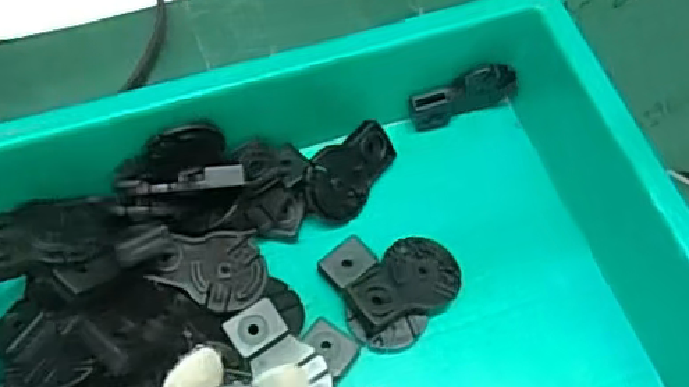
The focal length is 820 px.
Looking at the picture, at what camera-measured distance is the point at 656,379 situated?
413mm

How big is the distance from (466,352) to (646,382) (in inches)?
3.56

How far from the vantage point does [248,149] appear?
1.428 feet

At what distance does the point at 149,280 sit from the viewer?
39.4 cm

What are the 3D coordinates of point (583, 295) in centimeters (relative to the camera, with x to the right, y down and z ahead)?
(12.9, 5.5, 44.2)

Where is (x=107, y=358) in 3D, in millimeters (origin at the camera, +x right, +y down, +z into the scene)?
(-100, 70, 350)

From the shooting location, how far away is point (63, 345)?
36.9 centimetres

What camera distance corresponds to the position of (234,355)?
0.39 metres

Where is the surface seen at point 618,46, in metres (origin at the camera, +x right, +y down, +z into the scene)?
(0.178, -0.095, 0.528)

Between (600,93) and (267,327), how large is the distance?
7.93 inches

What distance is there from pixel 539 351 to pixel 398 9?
23.7 cm

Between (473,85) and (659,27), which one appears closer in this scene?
(473,85)

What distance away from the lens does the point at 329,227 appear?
45.2 centimetres

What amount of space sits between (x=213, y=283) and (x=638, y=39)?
0.32 meters

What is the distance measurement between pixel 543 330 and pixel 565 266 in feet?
0.13

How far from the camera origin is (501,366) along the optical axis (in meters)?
0.43

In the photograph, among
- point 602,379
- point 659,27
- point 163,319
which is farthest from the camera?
point 659,27

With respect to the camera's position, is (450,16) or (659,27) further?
(659,27)

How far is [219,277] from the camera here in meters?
0.41

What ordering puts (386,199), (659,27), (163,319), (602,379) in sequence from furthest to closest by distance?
(659,27) → (386,199) → (602,379) → (163,319)

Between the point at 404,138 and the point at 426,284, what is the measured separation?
9.7 cm

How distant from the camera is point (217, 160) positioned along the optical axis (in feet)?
1.39
